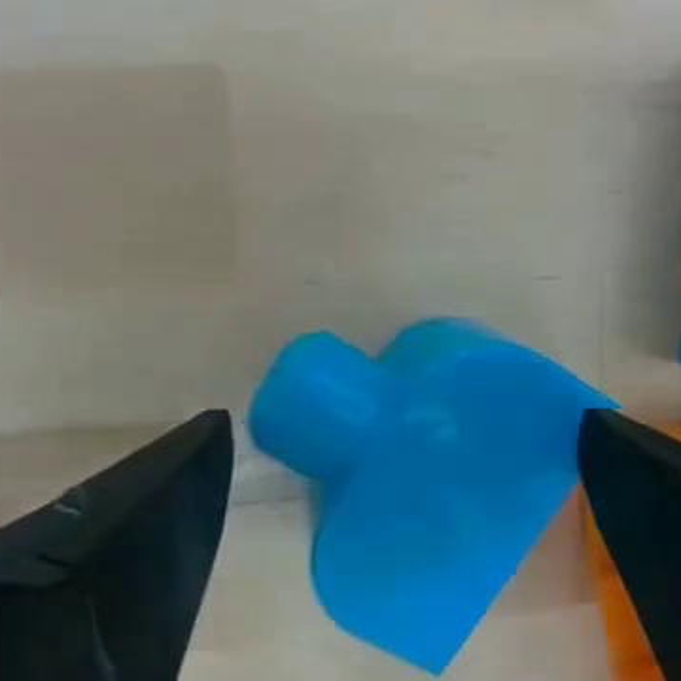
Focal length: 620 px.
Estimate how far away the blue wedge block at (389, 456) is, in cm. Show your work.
Physical size ≈ 5.9 cm
Opposite edges: (265, 377), (531, 548)
Size in pixels = √((531 - 265)² + (548 - 377)²) = 316 px
Distance from the camera = focal length × physical size / size in pixels = 620 × 5.9 / 316 = 11.6 cm
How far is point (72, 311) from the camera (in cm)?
12.3
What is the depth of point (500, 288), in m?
0.135
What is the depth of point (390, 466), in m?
0.109
